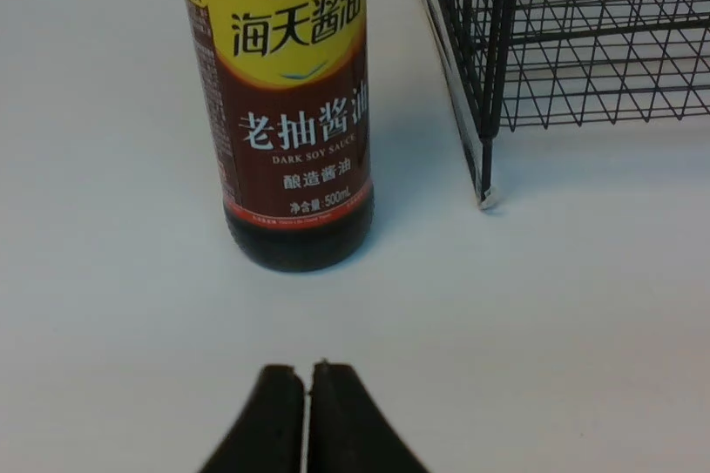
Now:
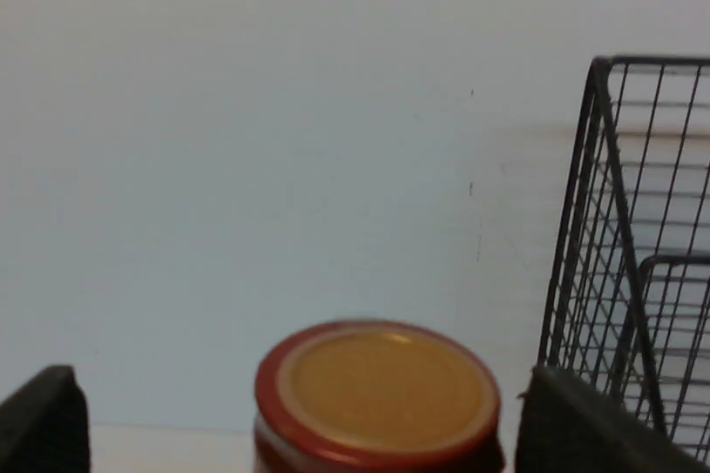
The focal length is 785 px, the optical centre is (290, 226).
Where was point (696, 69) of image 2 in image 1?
out of view
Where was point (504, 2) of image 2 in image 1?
out of view
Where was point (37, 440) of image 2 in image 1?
on the gripper
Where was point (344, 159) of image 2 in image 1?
out of view
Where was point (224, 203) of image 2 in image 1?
out of view
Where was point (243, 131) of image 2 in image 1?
out of view
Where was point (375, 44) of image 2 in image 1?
out of view
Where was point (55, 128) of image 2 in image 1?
out of view
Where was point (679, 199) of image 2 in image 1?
out of view
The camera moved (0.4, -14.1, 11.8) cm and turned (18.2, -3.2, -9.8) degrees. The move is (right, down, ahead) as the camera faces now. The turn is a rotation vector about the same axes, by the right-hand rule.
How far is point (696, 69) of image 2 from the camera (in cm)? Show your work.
Match in image 1: out of view, so can't triangulate
Depth by eye ~ 34.6 cm
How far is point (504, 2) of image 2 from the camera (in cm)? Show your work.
Match in image 1: out of view, so can't triangulate
Depth by eye ~ 33.9 cm
